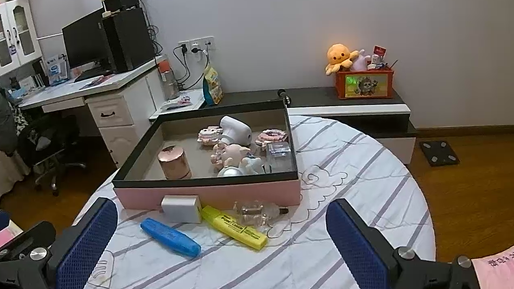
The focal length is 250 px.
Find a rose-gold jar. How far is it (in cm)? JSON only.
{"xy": [175, 162], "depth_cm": 38.9}
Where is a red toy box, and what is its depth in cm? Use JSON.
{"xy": [364, 83], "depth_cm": 114.9}
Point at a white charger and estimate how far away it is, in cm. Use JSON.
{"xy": [181, 209], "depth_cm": 32.3}
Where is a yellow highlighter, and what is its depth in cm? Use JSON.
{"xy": [233, 227], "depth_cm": 29.8}
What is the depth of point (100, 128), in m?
1.41
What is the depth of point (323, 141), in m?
0.43
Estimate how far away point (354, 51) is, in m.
1.15
